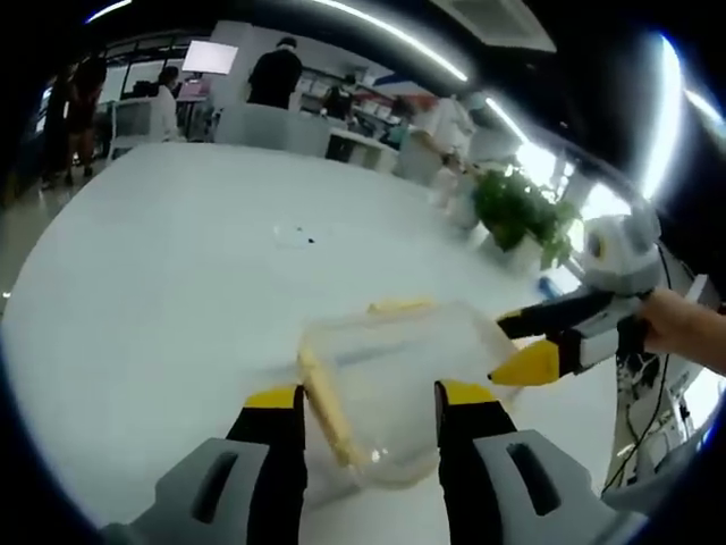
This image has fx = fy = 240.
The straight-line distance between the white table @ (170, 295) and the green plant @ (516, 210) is 0.701 meters.
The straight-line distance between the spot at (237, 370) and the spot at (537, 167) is 5.746 meters.
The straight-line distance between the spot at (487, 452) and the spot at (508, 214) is 0.640 meters.
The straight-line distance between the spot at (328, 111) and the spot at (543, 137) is 4.420 meters.
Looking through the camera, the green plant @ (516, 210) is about 0.530 meters away.
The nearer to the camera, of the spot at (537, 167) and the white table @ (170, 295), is the white table @ (170, 295).
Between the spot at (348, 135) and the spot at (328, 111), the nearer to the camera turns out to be the spot at (348, 135).
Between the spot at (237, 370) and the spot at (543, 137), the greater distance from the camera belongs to the spot at (543, 137).
